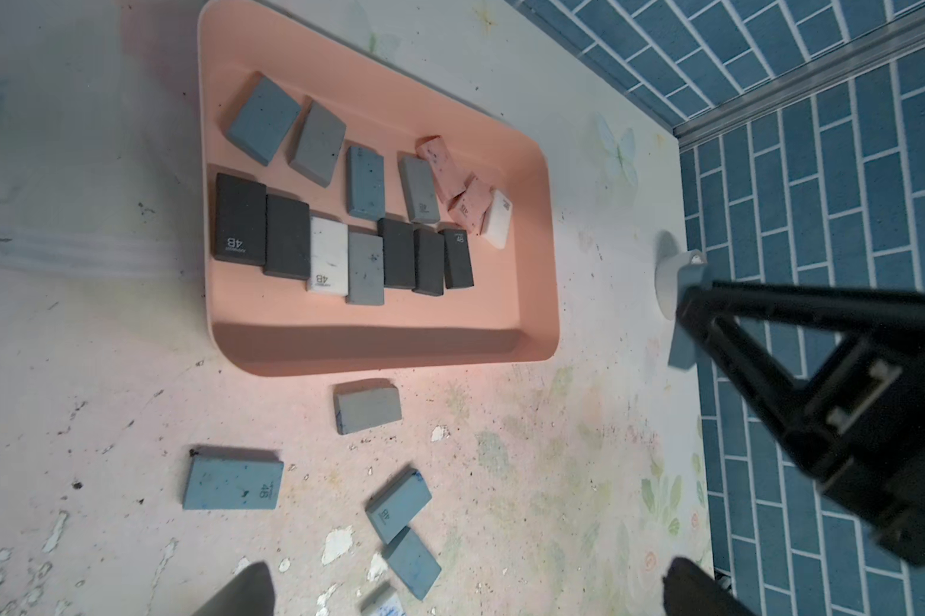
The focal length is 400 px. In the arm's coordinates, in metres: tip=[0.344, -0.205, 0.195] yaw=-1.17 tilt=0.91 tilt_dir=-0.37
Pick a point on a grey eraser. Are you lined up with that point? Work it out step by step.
Grey eraser: pixel (321, 135)
Where the gripper would land, going straight down: (263, 470)
Offset right in the picture ~ 0.021 m
Offset up in the picture ~ 0.195 m
Picture right, in the arm's axes = (cos(yaw), sin(yaw)) = (cos(-1.17), sin(-1.17)) = (0.390, -0.921)
Picture up, in the arm's axes = (-sin(yaw), cos(yaw)) = (0.921, 0.390)
Move = offset right * picture right + offset up * picture up = 0.021 * (0.390, -0.921) + 0.195 * (0.921, 0.390) = (0.188, 0.057) m
Goal = tip + move = (0.344, -0.205) + (0.188, 0.057) = (0.532, -0.148) m
Length of the move = sqrt(0.188**2 + 0.057**2) = 0.196 m
Lined up (within 0.02 m)? 0.196 >= 0.02, so no
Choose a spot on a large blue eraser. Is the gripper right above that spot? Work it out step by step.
Large blue eraser: pixel (408, 557)
Where the gripper would land, going straight down: (263, 470)
Offset right in the picture ~ 0.098 m
Offset up in the picture ~ -0.068 m
Picture right, in the arm's axes = (cos(yaw), sin(yaw)) = (cos(-1.17), sin(-1.17)) = (0.390, -0.921)
Picture up, in the arm's axes = (-sin(yaw), cos(yaw)) = (0.921, 0.390)
Move = offset right * picture right + offset up * picture up = 0.098 * (0.390, -0.921) + (-0.068) * (0.921, 0.390) = (-0.024, -0.117) m
Goal = tip + move = (0.344, -0.205) + (-0.024, -0.117) = (0.320, -0.322) m
Length of the move = sqrt((-0.024)**2 + (-0.117)**2) = 0.119 m
Lined up (within 0.02 m)? 0.119 >= 0.02, so no
